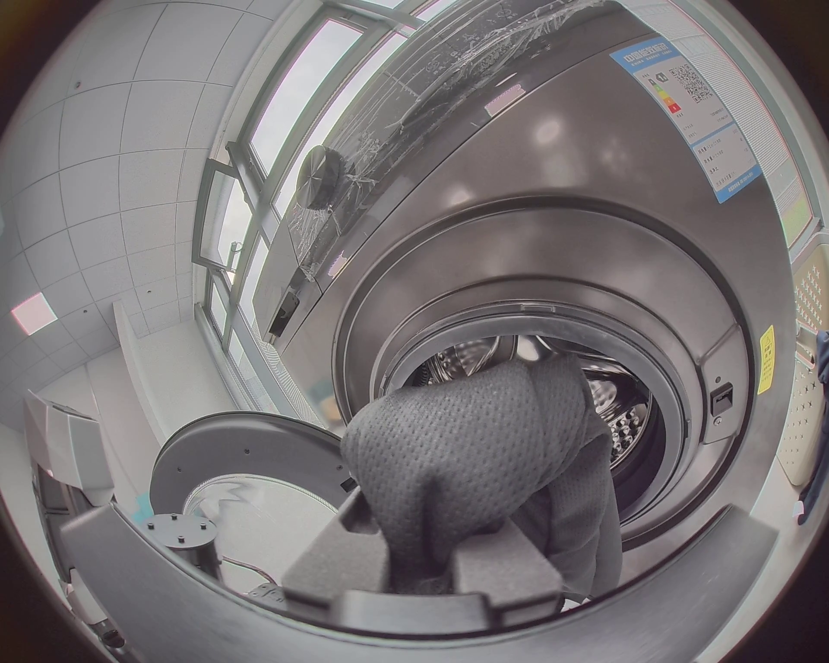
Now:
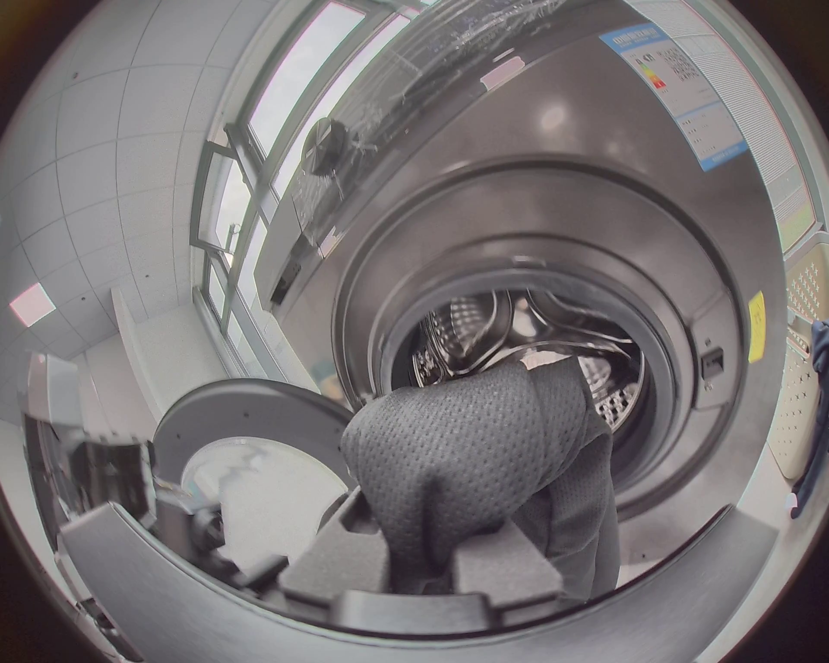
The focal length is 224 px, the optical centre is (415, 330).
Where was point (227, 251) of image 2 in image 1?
[229, 269]
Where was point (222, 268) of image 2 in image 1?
[224, 285]
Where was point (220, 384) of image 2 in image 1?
[220, 418]
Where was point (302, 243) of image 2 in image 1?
[300, 277]
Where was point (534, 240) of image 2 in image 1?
[541, 282]
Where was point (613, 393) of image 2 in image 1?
[620, 415]
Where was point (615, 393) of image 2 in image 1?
[622, 414]
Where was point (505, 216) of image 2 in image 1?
[510, 257]
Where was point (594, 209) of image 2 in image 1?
[605, 250]
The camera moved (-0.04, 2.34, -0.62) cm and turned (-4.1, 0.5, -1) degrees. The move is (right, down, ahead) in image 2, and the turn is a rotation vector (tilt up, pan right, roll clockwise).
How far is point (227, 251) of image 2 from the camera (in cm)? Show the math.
In image 1: (229, 269)
Lens distortion: too large to triangulate
Estimated depth ≈ 198.2 cm
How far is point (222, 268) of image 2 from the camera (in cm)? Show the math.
In image 1: (224, 285)
Lens distortion: too large to triangulate
Estimated depth ≈ 221.2 cm
